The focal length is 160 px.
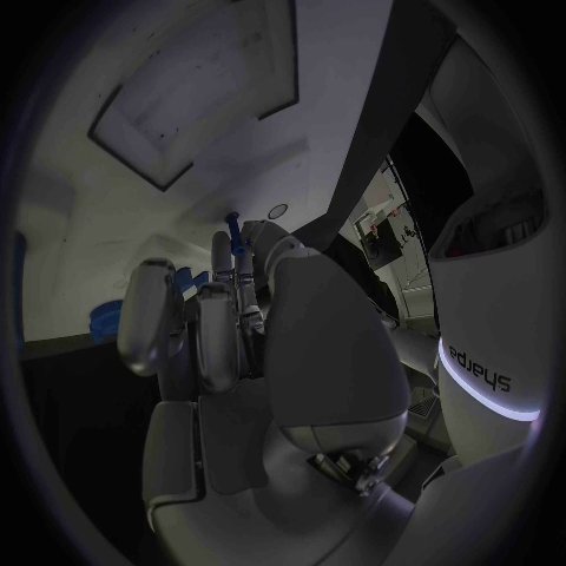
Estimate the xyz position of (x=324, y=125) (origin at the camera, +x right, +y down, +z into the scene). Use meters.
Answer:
(0.032, -0.087, 0.087)

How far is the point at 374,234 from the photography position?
1.435 meters

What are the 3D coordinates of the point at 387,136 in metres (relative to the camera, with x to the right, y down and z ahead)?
(0.119, -0.128, 0.122)

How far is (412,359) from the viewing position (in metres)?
0.350

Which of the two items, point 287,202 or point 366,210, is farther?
point 366,210

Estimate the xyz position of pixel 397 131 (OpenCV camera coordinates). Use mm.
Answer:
(134, -136, 118)

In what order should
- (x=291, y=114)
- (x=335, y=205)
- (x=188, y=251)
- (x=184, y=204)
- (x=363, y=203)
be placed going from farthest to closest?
(x=363, y=203) > (x=335, y=205) > (x=188, y=251) > (x=184, y=204) > (x=291, y=114)

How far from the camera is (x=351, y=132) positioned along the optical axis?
0.102m

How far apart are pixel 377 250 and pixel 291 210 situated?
1.751 metres

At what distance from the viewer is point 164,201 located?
78 millimetres

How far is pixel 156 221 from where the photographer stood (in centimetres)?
8.6

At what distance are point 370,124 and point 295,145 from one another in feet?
0.258

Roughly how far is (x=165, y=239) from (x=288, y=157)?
10.6 centimetres

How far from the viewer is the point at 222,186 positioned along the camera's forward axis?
0.309 ft

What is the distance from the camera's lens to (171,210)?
8.8cm

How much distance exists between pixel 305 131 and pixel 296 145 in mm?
10

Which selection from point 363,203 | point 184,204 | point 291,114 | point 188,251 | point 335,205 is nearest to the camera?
point 291,114

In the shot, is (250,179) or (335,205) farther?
(335,205)

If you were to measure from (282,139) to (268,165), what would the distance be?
0.67 inches

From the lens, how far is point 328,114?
3.11 inches

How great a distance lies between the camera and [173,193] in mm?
79

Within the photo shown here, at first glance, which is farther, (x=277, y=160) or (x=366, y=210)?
(x=366, y=210)

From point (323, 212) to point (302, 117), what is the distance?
6.91 inches
